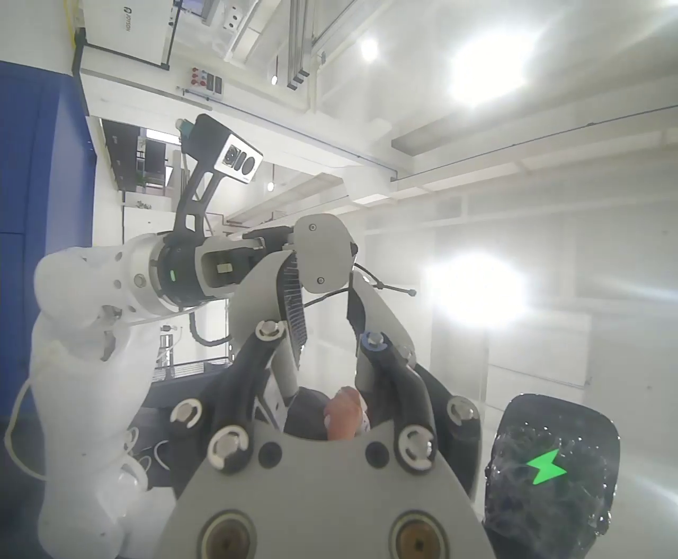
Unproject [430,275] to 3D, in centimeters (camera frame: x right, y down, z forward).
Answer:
(267.1, -10.6, 672.3)

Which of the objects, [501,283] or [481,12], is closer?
[481,12]

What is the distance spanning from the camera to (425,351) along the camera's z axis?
665.3 centimetres

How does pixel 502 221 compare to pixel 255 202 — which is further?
pixel 255 202

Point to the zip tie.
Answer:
[394,288]

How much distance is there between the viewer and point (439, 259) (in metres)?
6.61

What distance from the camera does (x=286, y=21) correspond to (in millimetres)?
4791

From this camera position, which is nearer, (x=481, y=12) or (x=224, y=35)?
(x=481, y=12)

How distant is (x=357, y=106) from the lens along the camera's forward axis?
583.4 cm

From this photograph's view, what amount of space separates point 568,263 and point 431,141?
13.227ft

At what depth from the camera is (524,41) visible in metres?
3.64

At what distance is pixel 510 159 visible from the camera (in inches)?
182.69

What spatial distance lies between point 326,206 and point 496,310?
16.859ft

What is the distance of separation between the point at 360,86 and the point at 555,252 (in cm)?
519.9

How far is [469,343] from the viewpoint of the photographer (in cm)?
589.6

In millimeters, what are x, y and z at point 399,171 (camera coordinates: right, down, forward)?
(1878, -2917, 6778)

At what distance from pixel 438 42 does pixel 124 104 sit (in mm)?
5290

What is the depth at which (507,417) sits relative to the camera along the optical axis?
37.9 centimetres
